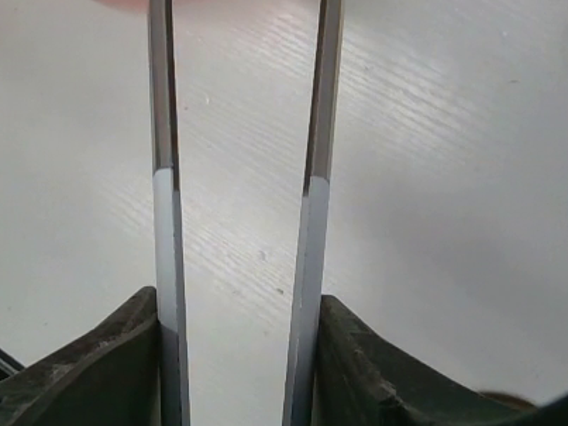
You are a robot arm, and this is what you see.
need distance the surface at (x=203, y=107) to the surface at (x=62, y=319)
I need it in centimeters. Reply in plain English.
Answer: Roughly 16.5 cm.
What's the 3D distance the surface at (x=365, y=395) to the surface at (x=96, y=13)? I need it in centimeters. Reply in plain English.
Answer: They're about 30.8 cm apart.
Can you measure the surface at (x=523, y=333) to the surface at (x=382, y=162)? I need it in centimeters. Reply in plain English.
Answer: I'd say 11.6 cm.
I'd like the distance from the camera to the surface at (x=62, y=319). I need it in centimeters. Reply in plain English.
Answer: 34.9 cm.
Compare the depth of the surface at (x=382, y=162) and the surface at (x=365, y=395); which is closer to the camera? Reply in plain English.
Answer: The surface at (x=365, y=395) is in front.
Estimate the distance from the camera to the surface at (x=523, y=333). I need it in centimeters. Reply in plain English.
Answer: I'd say 29.5 cm.
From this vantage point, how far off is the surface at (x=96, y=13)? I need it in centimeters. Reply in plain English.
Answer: Roughly 32.5 cm from the viewpoint.
